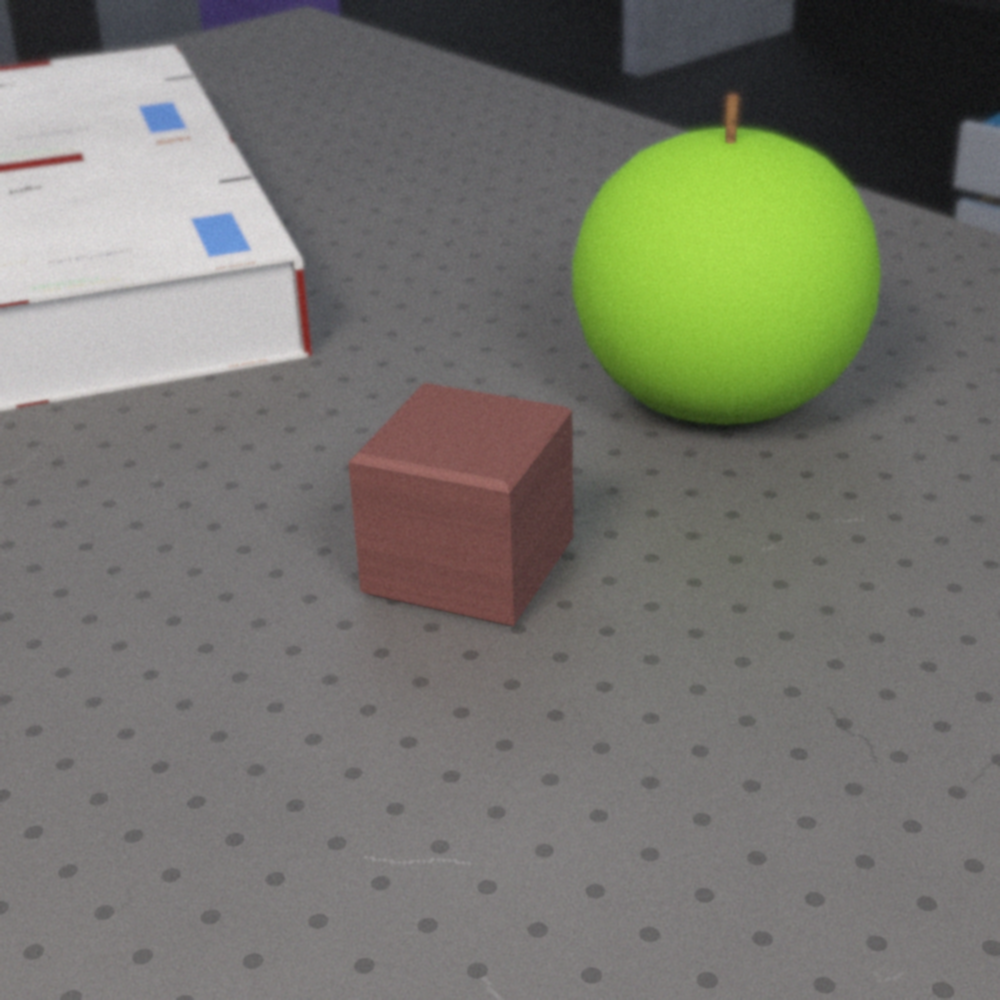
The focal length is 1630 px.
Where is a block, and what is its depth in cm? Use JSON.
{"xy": [464, 502], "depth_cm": 29.9}
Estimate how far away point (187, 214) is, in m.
0.423
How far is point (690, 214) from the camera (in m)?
0.339
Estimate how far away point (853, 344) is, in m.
0.355
